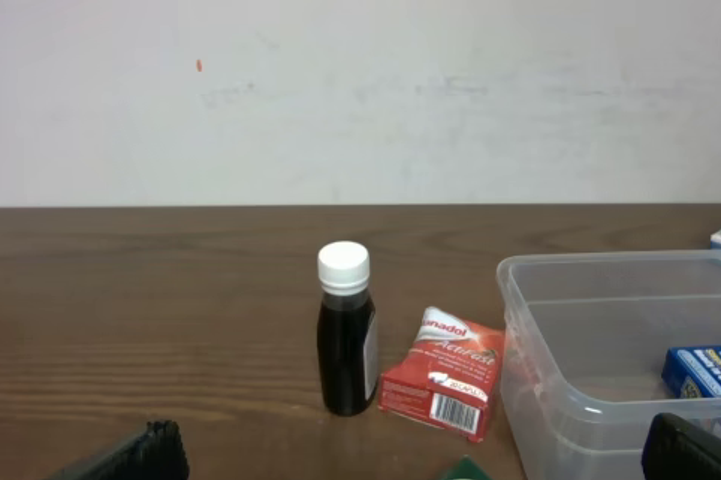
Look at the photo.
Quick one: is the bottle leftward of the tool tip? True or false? true
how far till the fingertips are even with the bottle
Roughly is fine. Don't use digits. one hundred seventy-three millimetres
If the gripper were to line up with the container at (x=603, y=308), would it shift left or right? right
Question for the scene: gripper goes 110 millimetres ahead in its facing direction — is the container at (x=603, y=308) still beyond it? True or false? true
